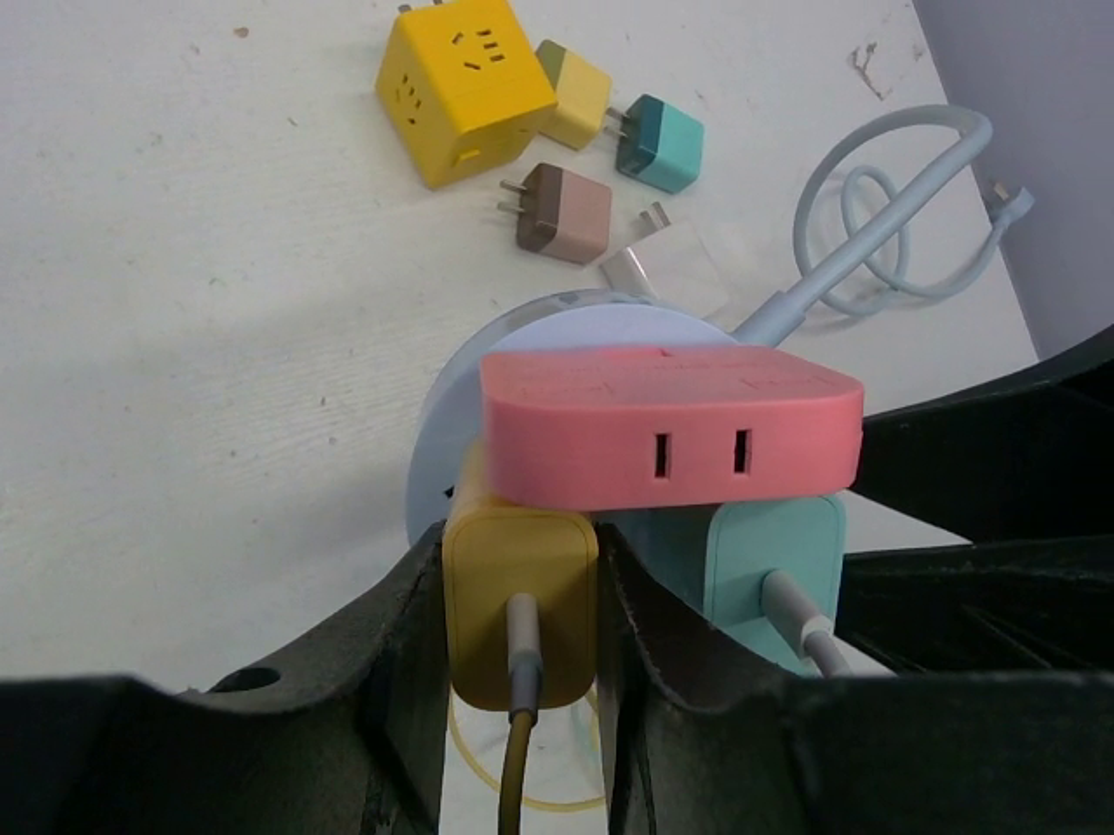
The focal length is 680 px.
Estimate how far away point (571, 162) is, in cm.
39.0
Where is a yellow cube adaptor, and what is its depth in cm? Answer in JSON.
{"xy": [582, 86], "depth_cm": 36.8}
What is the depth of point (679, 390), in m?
0.11
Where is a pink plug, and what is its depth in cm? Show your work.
Pixel: (620, 427)
Edges: (484, 434), (860, 420)
Apparent size = sqrt((860 - 484)^2 + (434 - 420)^2) = 376 px
Real size: about 5.9 cm
Distance from the camera = focal length * real size / apparent size = 680 * 5.9 / 376 = 10.7 cm
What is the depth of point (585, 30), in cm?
40.8
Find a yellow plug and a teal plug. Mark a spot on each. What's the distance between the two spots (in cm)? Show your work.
Yellow plug: at (505, 548), depth: about 11.8 cm
Teal plug: at (658, 152), depth: about 38.4 cm
Gap across the image: about 18.6 cm
Depth gap = 38.4 - 11.8 = 26.6 cm
Straight-line distance = sqrt(gap across the image^2 + depth gap^2) = sqrt(18.6^2 + 26.6^2) = 32.5 cm
